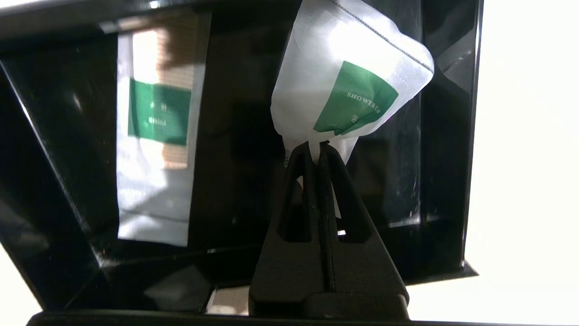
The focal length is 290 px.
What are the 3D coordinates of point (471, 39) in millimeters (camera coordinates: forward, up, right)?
(106, 46, 66)

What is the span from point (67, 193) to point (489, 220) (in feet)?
0.82

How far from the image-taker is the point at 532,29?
0.491 ft

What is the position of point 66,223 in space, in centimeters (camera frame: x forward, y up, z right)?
(15.8, -3.1, -12.2)

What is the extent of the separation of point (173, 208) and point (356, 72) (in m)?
0.12

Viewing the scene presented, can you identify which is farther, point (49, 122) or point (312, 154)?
point (49, 122)

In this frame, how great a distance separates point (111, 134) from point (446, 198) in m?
0.17

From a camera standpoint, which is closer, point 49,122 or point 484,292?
point 49,122

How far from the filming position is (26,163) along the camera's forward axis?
0.459 feet

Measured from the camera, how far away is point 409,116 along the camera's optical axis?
148mm

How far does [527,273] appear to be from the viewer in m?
0.20

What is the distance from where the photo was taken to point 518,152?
0.17m

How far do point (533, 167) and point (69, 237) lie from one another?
0.27 meters

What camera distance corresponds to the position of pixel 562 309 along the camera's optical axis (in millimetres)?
207

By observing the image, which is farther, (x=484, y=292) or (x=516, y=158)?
(x=484, y=292)

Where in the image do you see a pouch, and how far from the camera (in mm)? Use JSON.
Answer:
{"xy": [348, 85], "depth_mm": 108}

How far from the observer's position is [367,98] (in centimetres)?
11.0

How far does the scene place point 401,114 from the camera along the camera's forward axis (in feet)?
0.48
